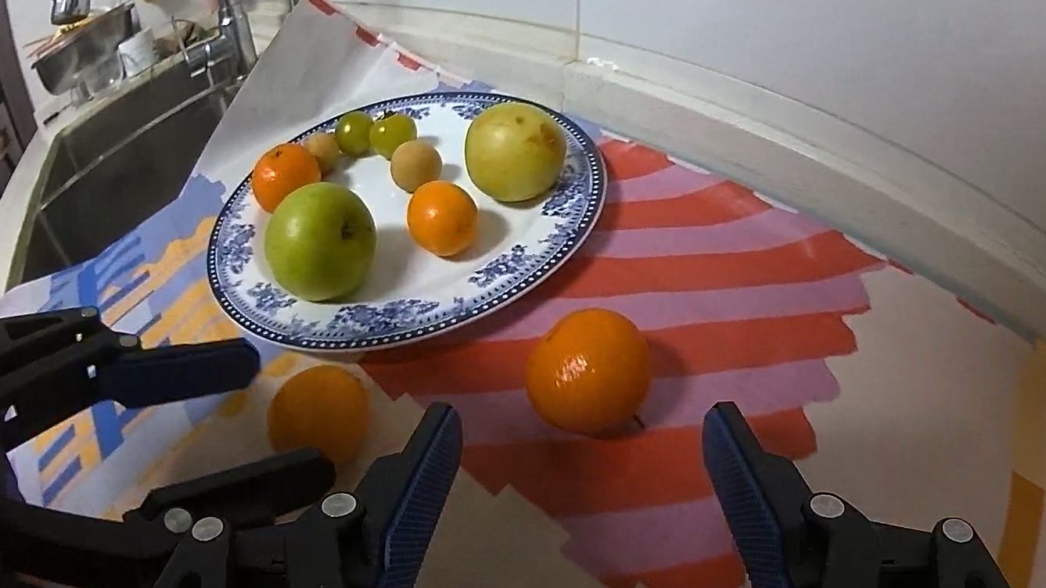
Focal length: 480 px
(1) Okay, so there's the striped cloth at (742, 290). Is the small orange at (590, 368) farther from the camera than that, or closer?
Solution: closer
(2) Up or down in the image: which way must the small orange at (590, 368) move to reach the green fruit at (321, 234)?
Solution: up
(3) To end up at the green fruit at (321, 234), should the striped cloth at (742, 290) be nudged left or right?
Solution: left
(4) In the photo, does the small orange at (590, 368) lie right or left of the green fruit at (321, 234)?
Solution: right
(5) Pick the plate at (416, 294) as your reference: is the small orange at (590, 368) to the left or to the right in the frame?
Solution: right
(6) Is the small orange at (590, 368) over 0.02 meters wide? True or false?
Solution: true
